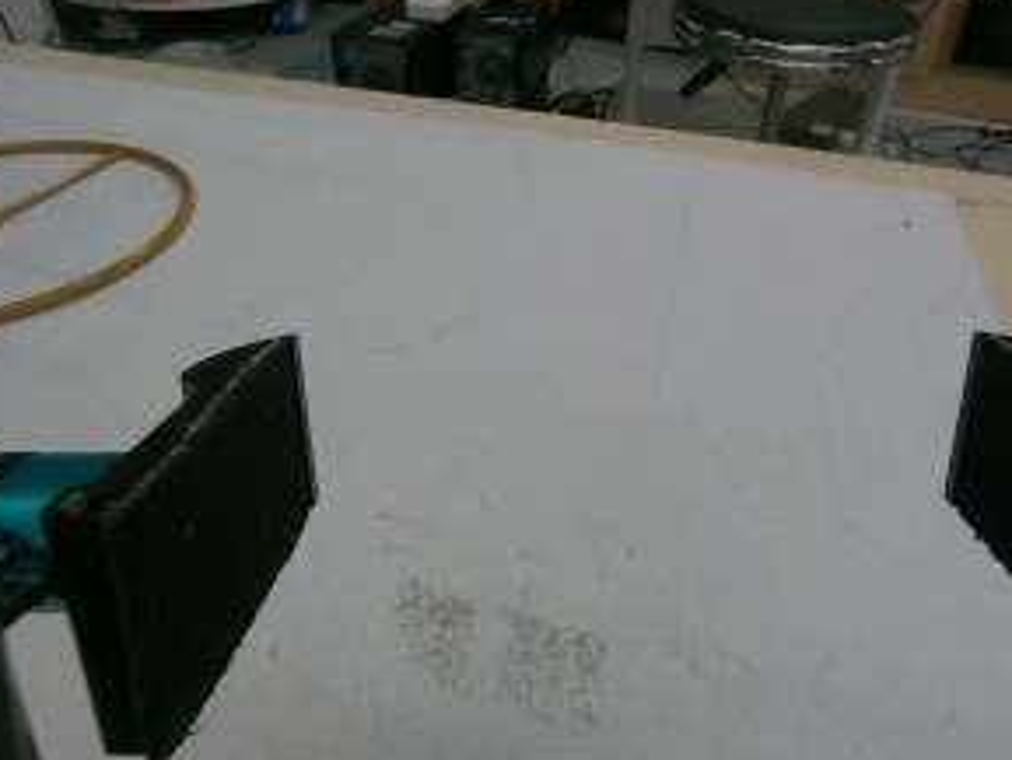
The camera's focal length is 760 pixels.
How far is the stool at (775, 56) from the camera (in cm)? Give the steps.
Actual span ≈ 26.1 cm
Edges: (686, 43), (894, 74)
Apparent span = √((894 − 686)² + (74 − 43)²) = 210 px
Depth = focal length × actual span / apparent span = 760 × 26.1 / 210 = 94.5 cm
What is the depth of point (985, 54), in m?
2.206
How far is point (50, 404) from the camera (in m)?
0.229
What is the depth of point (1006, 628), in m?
0.182
